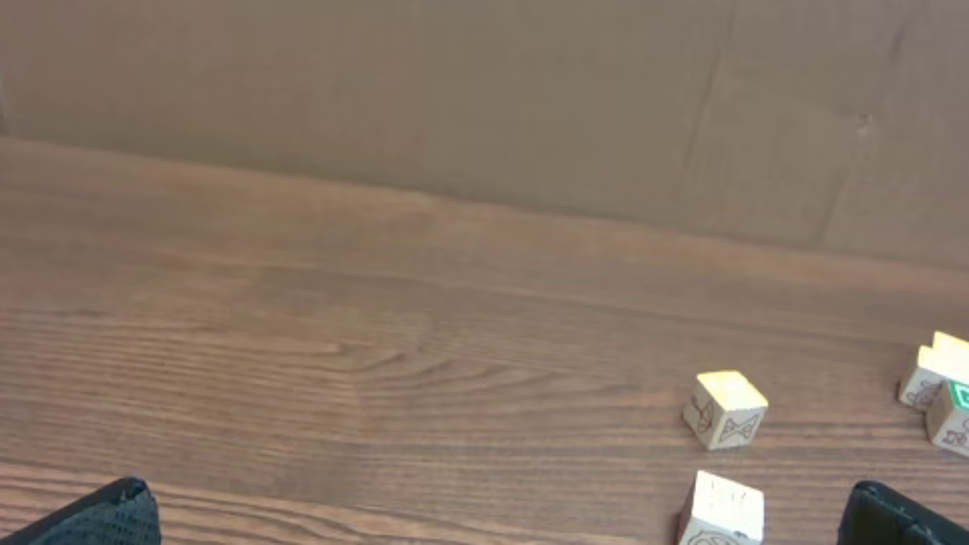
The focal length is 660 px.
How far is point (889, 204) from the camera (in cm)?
60.7
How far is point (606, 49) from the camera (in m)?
0.555
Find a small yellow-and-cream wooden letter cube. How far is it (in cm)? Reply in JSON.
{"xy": [724, 411], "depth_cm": 34.9}
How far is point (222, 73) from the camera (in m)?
0.588
